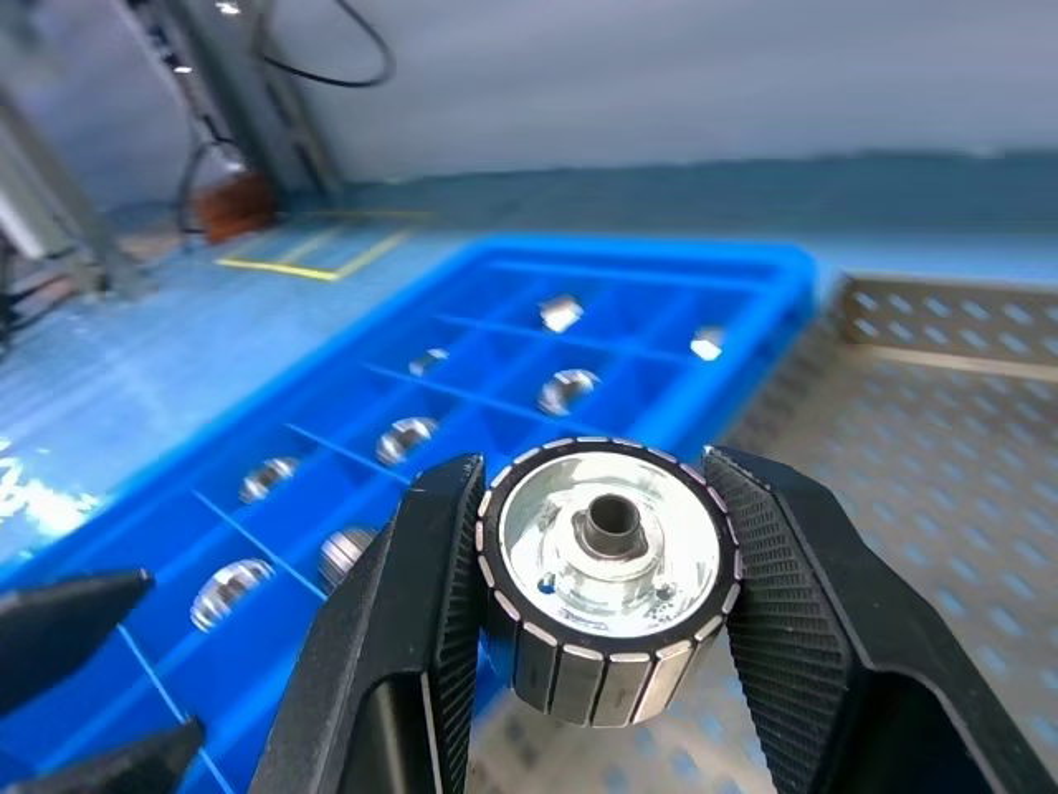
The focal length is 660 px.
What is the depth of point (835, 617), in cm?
6.2
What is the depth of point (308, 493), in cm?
32.4
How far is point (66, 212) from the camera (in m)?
0.838
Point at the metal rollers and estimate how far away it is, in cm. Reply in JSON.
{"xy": [610, 571], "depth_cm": 7.8}
